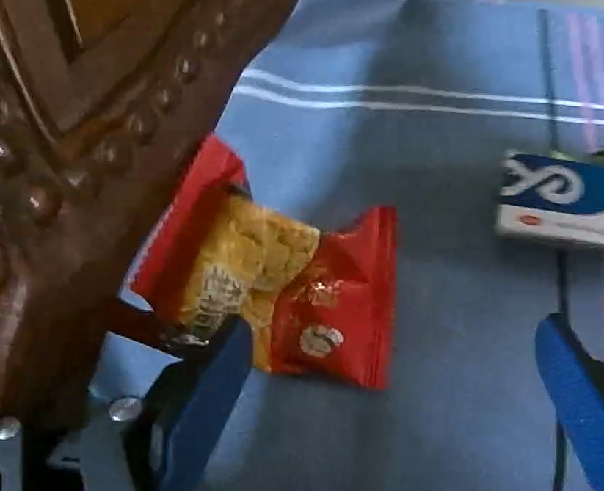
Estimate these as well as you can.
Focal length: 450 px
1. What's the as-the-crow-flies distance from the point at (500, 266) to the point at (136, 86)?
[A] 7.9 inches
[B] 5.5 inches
B
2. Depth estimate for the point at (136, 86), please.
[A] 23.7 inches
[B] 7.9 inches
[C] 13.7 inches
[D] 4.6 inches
D
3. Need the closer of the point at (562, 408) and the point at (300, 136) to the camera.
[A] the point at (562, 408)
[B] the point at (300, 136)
A
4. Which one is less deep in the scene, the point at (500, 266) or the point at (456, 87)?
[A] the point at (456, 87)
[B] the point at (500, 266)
B
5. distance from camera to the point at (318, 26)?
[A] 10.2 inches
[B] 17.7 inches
A
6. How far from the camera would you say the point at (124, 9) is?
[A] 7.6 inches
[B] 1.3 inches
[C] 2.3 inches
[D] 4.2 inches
D
